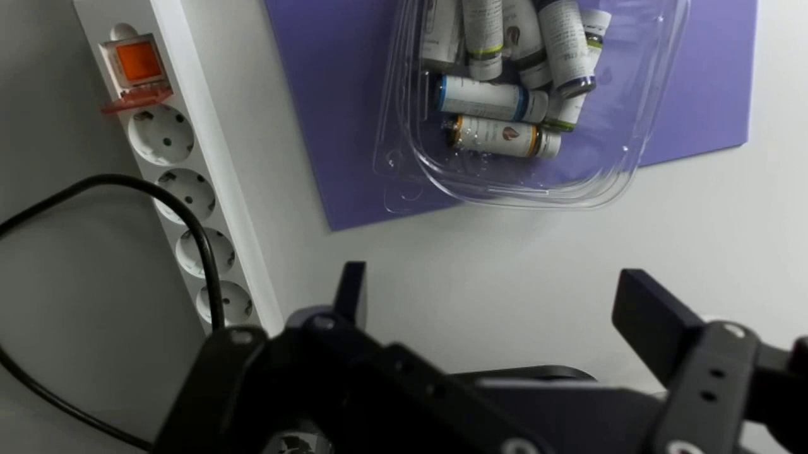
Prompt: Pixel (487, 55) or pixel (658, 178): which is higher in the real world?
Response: Pixel (487, 55)

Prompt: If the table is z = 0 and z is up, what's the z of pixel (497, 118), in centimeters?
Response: 2 cm

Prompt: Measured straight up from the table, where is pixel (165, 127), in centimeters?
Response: 2 cm

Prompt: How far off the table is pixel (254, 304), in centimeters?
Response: 4 cm

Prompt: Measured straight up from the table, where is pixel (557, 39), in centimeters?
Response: 4 cm

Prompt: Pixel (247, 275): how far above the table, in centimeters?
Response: 4 cm

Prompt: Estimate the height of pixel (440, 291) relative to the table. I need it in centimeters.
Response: 0 cm

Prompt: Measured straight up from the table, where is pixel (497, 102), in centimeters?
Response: 3 cm

